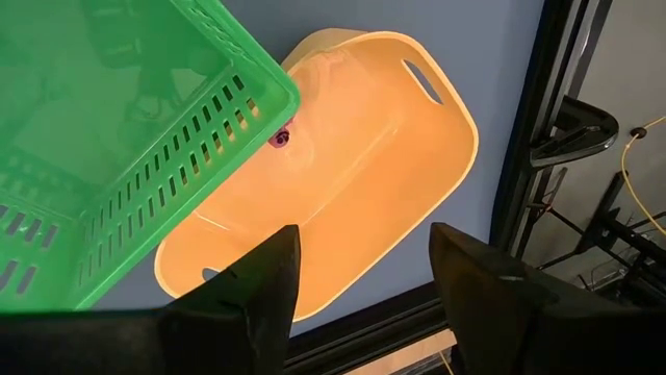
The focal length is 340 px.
the orange tray at (373, 160) sideways distance from gripper: 1.6 cm to the right
the green tray at (149, 95) horizontal side vs hand: left
the orange tray at (373, 160) distance along gripper axis: 11.6 cm
the green tray at (149, 95) height off gripper centerline, wrist view: 4.0 cm up
gripper advance needed to reach the green tray at (149, 95): 6.7 cm
